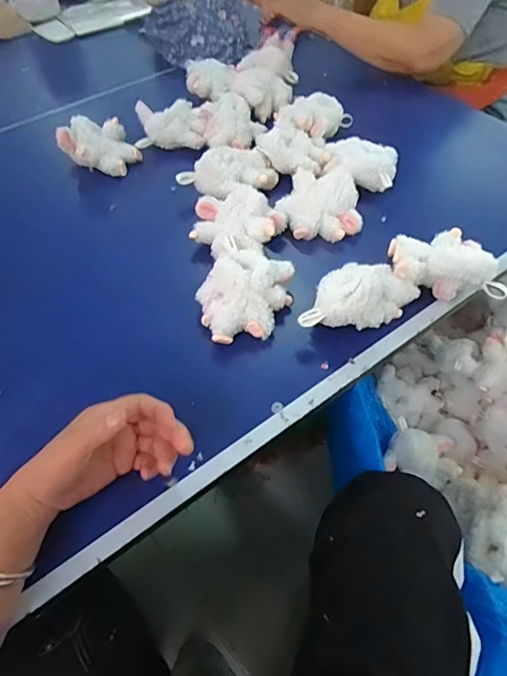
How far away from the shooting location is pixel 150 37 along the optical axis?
3.077ft

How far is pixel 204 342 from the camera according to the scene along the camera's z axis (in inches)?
21.37

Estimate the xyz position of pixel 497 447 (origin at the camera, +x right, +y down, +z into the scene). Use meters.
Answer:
(0.398, 0.178, 0.754)

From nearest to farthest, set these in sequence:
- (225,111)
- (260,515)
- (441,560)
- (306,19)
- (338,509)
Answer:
(441,560) → (338,509) → (225,111) → (306,19) → (260,515)

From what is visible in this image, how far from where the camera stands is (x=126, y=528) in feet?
1.38

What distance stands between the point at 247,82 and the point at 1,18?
32.16 inches

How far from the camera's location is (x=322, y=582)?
50.9cm

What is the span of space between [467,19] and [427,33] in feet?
0.36

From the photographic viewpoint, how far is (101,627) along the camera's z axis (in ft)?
1.71

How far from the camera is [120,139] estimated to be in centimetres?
74.2

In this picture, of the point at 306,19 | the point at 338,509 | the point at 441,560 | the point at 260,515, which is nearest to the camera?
the point at 441,560

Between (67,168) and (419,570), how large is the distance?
743 mm

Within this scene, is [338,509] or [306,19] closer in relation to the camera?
[338,509]

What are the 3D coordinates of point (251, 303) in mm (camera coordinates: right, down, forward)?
(-3, -39, 524)

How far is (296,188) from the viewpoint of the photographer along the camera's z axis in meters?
0.64

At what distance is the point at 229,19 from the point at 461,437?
881 mm

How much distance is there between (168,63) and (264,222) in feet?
1.85

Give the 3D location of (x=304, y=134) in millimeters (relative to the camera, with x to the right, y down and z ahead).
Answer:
(78, -314, 711)

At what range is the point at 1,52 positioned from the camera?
101.2 cm

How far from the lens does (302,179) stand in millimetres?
642

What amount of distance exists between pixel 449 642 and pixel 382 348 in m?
0.29

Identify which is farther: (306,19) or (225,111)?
(306,19)
